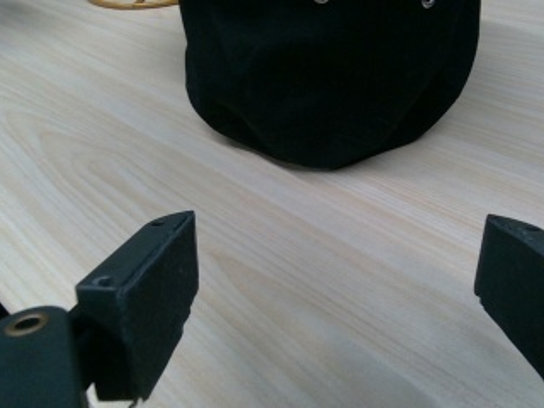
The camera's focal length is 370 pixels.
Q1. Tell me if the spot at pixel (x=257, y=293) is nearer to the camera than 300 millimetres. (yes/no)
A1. Yes

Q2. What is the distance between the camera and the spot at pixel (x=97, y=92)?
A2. 273 millimetres

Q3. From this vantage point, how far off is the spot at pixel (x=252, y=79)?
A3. 167 millimetres

